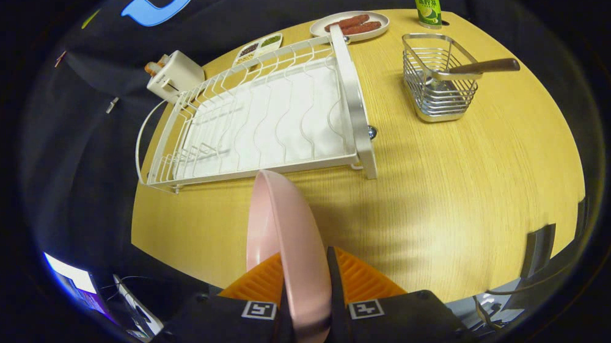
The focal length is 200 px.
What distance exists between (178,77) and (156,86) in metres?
0.073

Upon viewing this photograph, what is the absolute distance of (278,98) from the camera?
0.344 metres

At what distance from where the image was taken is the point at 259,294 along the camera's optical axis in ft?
0.254

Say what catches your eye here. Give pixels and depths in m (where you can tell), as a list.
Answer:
- bench (467, 187): 0.179 m
- basket (437, 80)
- dish rack (260, 120): 0.339 m
- spoon (478, 67)
- pink plate (285, 235)

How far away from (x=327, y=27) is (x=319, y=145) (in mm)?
416

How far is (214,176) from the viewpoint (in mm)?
264

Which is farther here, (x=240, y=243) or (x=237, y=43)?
(x=237, y=43)

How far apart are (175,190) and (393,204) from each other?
436 mm

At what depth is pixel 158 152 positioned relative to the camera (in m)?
0.328

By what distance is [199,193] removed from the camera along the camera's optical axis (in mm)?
347

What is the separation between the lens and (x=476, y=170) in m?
0.179

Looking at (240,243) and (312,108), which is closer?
(240,243)

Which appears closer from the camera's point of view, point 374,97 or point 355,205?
point 355,205

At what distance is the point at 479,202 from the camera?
0.543 ft

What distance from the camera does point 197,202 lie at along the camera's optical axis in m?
0.341

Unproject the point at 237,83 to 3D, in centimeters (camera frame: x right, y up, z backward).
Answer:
(-17.9, 26.0, -45.1)

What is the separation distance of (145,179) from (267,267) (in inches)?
24.35

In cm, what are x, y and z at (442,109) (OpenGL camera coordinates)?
(17.2, 9.1, -20.0)
